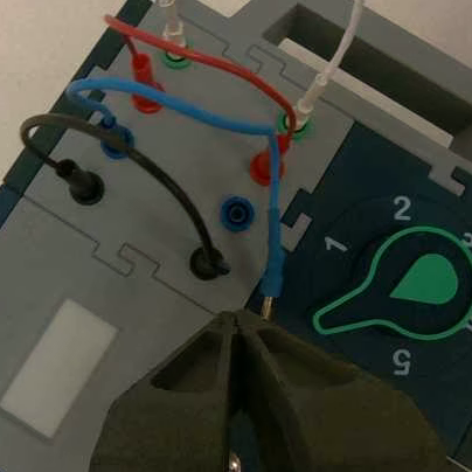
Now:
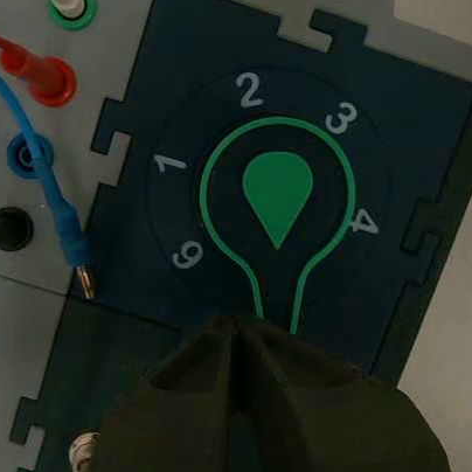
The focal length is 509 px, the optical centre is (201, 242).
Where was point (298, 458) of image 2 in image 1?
on the gripper
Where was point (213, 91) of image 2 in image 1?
[376, 203]
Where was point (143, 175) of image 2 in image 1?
[314, 249]
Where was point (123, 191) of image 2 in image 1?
[296, 256]
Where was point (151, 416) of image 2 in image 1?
on the gripper
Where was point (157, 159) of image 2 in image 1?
[326, 239]
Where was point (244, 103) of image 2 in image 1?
[397, 216]
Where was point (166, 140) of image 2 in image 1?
[336, 228]
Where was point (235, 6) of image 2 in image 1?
[402, 151]
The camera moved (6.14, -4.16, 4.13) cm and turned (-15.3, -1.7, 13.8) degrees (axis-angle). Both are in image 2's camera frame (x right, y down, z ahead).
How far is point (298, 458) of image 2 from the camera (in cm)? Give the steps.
Match in image 1: it moves with the camera, so can't triangulate
Depth by eye ≈ 7.8 cm
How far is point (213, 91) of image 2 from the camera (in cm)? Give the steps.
Match in image 1: (376, 203)
Lens distortion: small
Corrected for the turn = (376, 203) rotated by (15.3, 1.7, -13.8) degrees = (373, 13)
Parallax in x = 373 − 213 = 160 px
Pixels from centre = 373 − 201 = 172 px
Depth = (focal length × move right − pixels from centre × move ahead) / parallax = (509 × 6.14 − 172 × 4.13) / 160 = (3125.26 − 710.36) / 160 = 2414.9 / 160 = 15.1 cm
